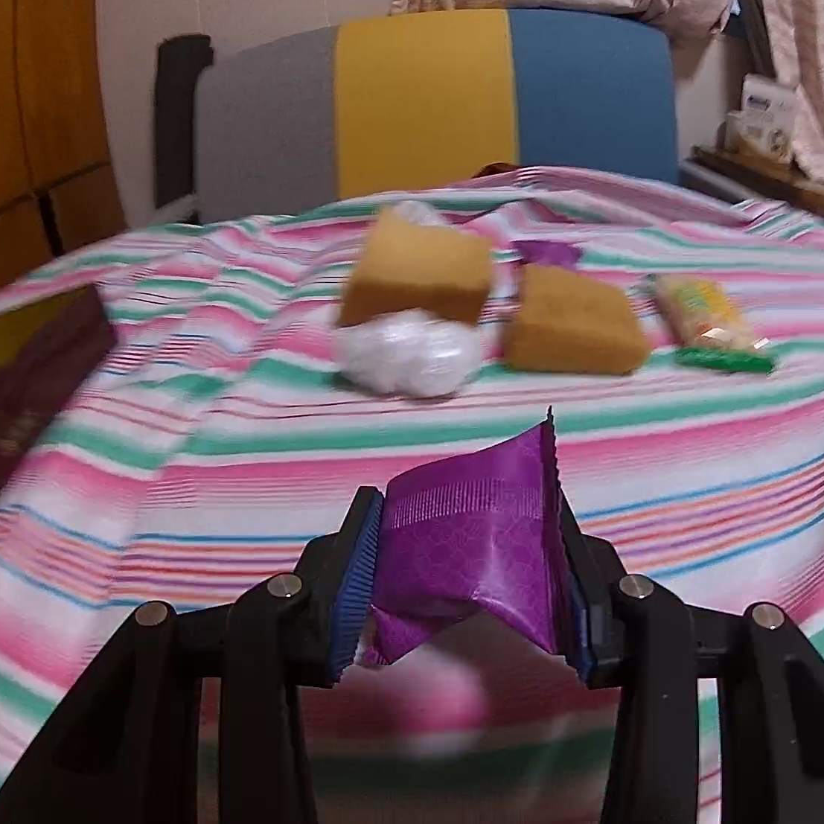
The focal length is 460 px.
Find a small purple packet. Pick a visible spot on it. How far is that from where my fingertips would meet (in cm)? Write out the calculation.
Where the fingertips would meet: pixel (460, 503), depth ≈ 12.9 cm
Small purple packet: pixel (532, 251), depth ≈ 30.5 cm
Ahead = object depth − fingertip depth = 30.5 − 12.9 = 17.6 cm
Right of the fingertips ≈ 5.1 cm
Down from the fingertips ≈ -12.3 cm
Distance = √(ahead² + right² + down²) = √(17.6² + 5.1² + (-12.3)²) = 22.1 cm
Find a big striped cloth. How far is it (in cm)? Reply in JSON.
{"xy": [217, 493], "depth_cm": 16.1}
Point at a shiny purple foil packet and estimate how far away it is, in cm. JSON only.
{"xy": [470, 537], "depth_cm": 9.2}
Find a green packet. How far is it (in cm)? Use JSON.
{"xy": [738, 362], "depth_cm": 22.2}
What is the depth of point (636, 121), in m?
0.821
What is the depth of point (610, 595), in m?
0.076
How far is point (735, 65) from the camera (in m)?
0.928
